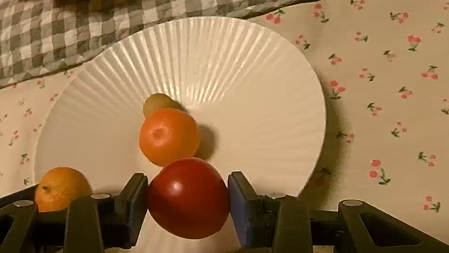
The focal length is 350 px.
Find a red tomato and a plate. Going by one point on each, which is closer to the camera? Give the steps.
Red tomato: at (187, 198), depth ≈ 12.6 cm
Plate: at (247, 86), depth ≈ 26.0 cm
Depths: 12.6 < 26.0
Answer: red tomato
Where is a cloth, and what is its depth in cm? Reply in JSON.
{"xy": [443, 132], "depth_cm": 19.9}
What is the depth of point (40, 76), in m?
0.38
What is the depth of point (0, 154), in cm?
31.8
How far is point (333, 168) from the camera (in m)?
0.22
